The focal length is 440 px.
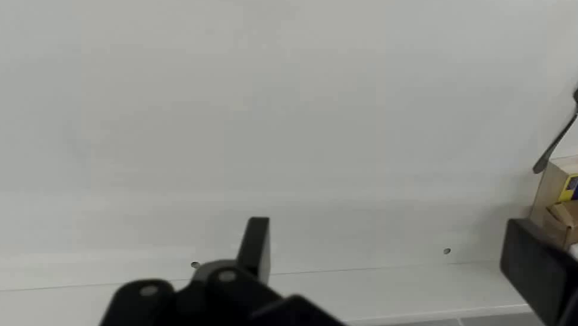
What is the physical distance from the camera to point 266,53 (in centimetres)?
41.7

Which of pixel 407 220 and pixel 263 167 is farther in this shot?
pixel 407 220

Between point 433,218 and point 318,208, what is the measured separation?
0.523 ft

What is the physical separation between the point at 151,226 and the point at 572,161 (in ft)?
1.733

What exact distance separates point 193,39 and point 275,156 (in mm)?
148

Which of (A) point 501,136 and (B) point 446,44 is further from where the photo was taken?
(A) point 501,136

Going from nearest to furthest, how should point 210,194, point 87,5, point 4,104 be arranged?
point 87,5 → point 4,104 → point 210,194

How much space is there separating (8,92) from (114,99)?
91mm

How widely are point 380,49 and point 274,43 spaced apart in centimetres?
10.4

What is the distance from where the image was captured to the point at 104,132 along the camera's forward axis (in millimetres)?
440

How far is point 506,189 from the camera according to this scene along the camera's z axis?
55.5cm

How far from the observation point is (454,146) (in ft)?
1.670

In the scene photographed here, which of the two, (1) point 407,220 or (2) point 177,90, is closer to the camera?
(2) point 177,90

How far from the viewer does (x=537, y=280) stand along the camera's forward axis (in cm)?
13.3

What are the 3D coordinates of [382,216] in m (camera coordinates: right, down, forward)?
(0.119, 0.068, 0.547)

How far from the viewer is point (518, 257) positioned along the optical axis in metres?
0.146

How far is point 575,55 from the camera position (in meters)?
0.462

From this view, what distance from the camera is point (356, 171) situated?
50.6 centimetres

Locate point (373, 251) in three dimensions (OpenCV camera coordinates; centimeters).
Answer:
(11.4, 11.9, 57.7)

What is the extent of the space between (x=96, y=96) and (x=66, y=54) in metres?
0.043

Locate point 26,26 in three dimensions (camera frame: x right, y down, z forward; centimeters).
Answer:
(-22.0, -11.4, 38.0)

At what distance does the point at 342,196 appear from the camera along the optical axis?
0.521 metres

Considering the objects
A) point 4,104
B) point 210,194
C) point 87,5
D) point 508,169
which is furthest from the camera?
point 508,169
